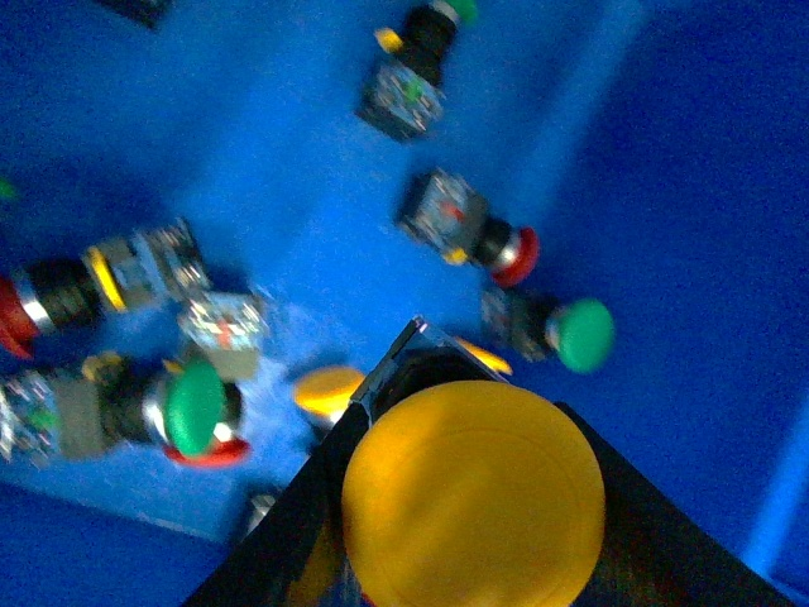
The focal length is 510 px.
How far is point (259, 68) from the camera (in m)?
0.236
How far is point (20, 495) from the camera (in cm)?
20.5
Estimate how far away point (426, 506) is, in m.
0.069
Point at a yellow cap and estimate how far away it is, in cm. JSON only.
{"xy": [473, 490], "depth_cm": 6.9}
